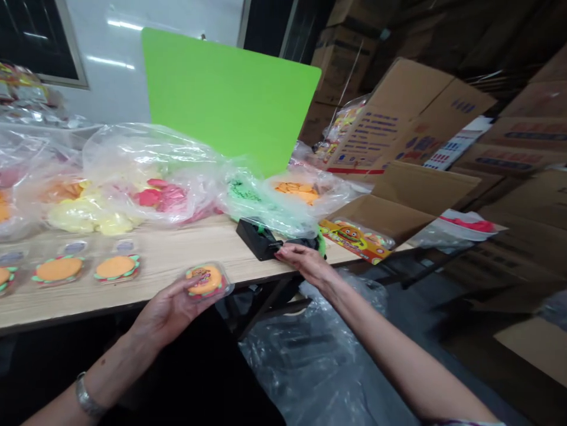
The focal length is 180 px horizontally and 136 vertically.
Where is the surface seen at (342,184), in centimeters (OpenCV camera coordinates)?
(21.0, -14.4, 77.2)

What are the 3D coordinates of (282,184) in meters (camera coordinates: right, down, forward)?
(-0.009, -0.171, 0.863)

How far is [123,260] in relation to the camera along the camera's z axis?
286mm

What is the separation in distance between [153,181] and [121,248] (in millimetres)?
300

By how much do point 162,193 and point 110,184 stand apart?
14.2 cm

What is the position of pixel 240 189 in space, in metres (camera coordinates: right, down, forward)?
(-0.176, -0.127, 0.729)

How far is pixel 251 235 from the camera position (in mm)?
475

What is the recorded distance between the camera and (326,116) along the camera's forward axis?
7.267 ft

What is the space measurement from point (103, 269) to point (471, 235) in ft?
3.991

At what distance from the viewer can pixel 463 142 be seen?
1894 mm

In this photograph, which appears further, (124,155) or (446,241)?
(446,241)

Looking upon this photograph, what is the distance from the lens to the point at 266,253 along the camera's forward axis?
0.441 m

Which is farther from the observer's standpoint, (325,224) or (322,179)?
(322,179)

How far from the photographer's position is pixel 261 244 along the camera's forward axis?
45.6 cm

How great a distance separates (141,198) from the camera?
1.519 ft

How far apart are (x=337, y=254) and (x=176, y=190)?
1.785 ft

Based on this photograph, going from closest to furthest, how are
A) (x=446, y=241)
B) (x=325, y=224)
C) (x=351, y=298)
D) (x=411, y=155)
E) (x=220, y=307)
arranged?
(x=351, y=298), (x=325, y=224), (x=446, y=241), (x=220, y=307), (x=411, y=155)

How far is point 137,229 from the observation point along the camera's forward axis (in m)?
0.411

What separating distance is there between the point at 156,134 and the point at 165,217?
24.4cm

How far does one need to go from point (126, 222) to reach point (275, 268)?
0.412 meters

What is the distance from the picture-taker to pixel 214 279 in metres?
0.281

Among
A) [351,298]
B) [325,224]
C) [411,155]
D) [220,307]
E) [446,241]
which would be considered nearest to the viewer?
[351,298]
